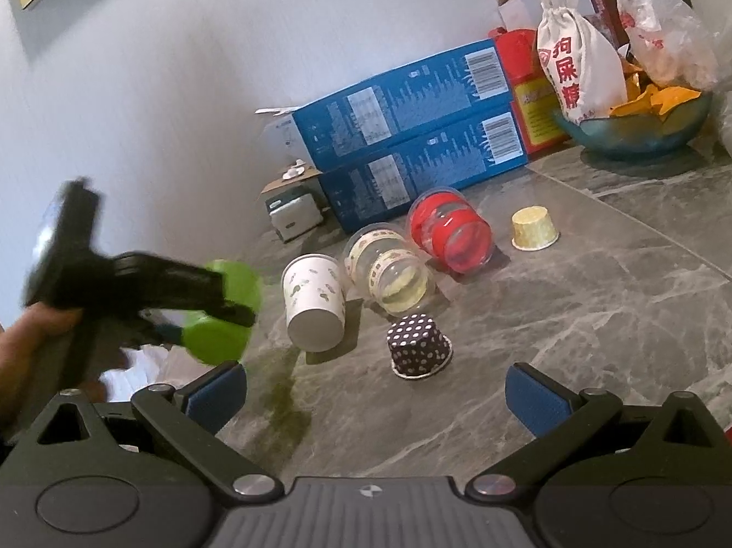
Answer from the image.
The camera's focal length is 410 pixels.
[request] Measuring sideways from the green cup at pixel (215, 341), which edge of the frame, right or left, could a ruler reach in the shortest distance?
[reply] Left
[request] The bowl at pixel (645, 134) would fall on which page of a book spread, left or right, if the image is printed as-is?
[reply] Right
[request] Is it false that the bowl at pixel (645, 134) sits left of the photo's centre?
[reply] Yes
